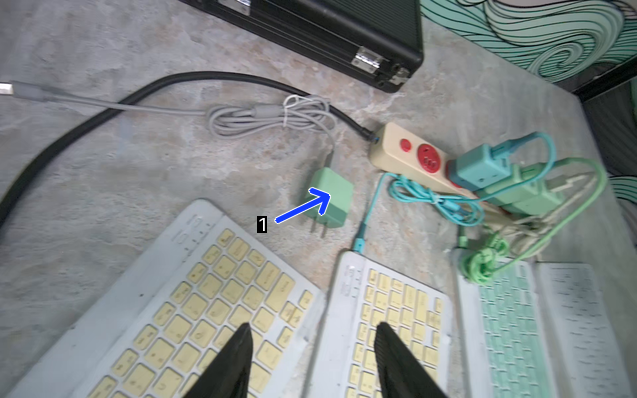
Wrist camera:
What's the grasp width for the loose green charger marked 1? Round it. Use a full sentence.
The loose green charger marked 1 is roughly 5 centimeters across.

